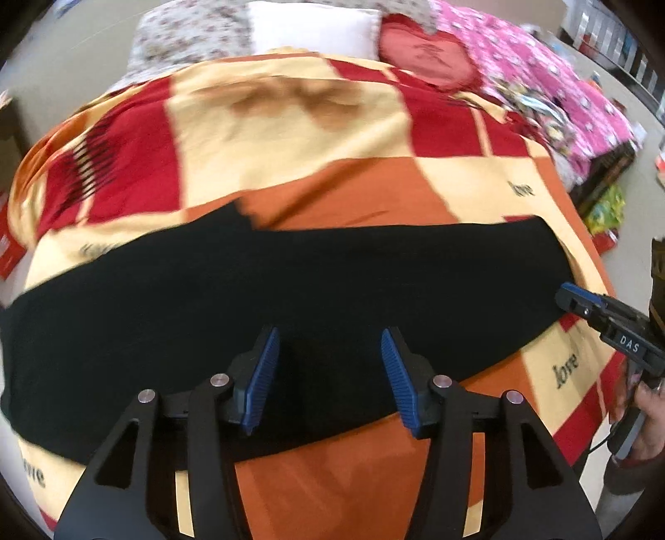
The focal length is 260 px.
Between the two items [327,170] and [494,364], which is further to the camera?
[327,170]

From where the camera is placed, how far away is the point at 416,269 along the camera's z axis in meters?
0.167

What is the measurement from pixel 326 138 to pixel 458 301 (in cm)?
19.3

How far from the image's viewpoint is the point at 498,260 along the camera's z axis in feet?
0.594

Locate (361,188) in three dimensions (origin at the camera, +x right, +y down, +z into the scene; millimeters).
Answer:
(30, -77, 227)

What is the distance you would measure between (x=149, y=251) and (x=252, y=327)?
93 millimetres

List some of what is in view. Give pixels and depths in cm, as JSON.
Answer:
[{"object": "black pants", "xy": [291, 283], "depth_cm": 15.1}, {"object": "checkered blanket", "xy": [291, 137], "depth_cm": 22.5}]

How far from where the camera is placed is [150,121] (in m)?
0.184

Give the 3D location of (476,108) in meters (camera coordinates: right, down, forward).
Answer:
(0.214, -0.239, 0.271)

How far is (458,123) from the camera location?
26.6 centimetres

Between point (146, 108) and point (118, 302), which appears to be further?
point (146, 108)

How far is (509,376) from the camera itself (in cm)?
15.2

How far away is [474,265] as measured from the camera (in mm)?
176

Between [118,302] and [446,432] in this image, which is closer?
[446,432]

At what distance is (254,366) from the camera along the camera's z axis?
0.276 feet

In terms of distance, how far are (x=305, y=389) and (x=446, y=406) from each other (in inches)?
3.27

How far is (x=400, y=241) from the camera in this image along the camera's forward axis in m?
0.172

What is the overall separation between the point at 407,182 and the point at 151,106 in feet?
0.961
